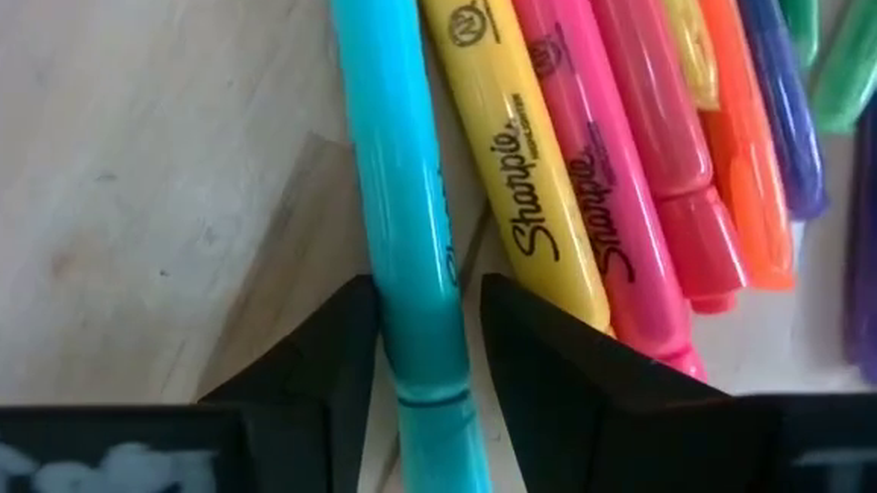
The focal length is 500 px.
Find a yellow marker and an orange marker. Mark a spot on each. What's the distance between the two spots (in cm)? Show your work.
Yellow marker: at (501, 129), depth ~ 9.0 cm
Orange marker: at (739, 146), depth ~ 10.8 cm
Difference in the image plane ~ 5.7 cm
Depth difference = 10.8 - 9.0 = 1.8 cm
Total distance = sqrt(difference in the image plane**2 + depth difference**2) = sqrt(5.7**2 + 1.8**2) = 6.0 cm
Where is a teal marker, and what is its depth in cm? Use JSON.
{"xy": [395, 235], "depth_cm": 8.6}
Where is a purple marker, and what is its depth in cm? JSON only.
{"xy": [785, 85], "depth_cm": 11.6}
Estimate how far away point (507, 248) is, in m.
0.094
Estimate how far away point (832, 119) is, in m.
0.120
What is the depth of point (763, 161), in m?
0.107
